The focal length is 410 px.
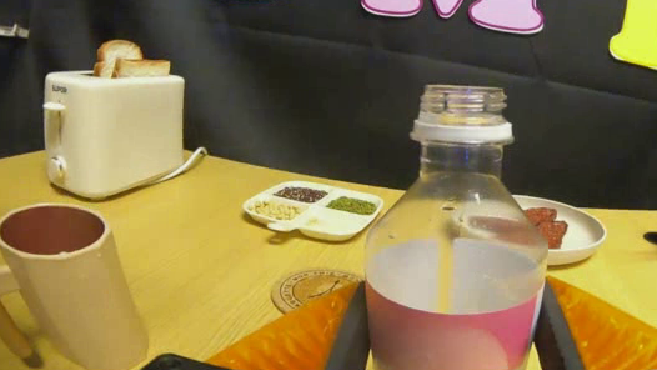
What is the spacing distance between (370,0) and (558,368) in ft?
2.368

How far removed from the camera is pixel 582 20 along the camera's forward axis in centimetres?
57.6

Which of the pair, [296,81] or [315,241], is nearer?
[315,241]

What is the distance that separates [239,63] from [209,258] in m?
0.519

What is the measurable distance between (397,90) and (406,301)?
63.9cm

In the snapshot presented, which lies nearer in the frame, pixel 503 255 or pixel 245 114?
pixel 503 255

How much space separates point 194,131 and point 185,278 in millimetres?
556

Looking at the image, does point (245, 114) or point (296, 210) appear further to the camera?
point (245, 114)

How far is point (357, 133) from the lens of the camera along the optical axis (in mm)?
740

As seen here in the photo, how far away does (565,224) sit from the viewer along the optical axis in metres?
0.422

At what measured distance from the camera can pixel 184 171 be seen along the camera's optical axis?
639mm

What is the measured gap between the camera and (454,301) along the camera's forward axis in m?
0.105

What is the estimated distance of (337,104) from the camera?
0.733m

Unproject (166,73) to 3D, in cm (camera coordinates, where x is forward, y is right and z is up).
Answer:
(57.7, -25.9, 17.6)

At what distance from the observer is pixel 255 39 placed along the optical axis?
73.8 cm

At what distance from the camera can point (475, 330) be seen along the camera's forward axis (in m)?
0.105

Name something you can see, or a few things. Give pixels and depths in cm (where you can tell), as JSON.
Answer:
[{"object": "clear plastic bottle", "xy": [455, 299]}, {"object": "round brown coaster", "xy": [309, 289]}, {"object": "white plate", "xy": [578, 233], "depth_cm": 43.2}, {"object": "cream toaster", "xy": [114, 133], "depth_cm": 47.3}, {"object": "beige mug", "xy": [68, 286]}, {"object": "yellow wooden table", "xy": [186, 274], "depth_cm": 34.0}]

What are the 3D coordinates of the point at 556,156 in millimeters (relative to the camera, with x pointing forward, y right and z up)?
(664, 413, 50)
